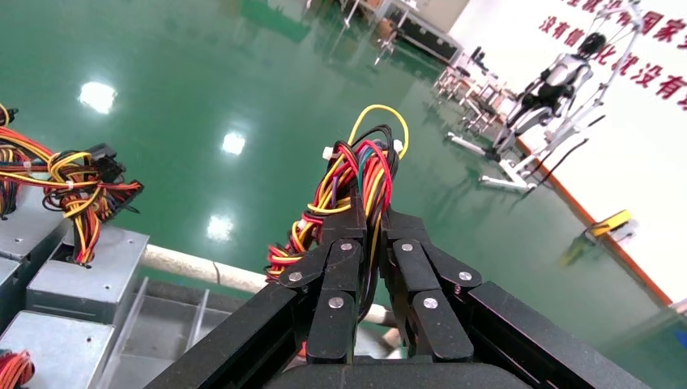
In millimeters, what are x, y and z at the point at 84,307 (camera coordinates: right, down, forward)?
(-209, 87, 279)

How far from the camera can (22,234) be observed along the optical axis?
0.952 feet

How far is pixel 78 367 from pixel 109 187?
14.5cm

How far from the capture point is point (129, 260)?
31.8cm

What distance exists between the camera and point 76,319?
270mm

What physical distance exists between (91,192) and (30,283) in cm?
8.5

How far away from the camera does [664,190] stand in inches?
140.66

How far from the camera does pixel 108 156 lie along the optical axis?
0.309 meters

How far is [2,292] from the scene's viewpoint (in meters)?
0.262

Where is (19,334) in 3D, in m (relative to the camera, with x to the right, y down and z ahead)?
(-0.229, 0.095, 0.246)

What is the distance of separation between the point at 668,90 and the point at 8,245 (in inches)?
202.09

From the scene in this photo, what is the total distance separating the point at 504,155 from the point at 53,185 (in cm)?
459.1

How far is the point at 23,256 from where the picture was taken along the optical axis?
11.00 inches

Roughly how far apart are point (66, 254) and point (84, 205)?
4.5 cm

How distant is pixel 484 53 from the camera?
19.331 ft

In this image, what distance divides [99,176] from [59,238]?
69mm

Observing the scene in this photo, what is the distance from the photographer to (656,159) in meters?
3.664

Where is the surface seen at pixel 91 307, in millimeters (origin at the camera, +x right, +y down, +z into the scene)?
(-204, 88, 281)
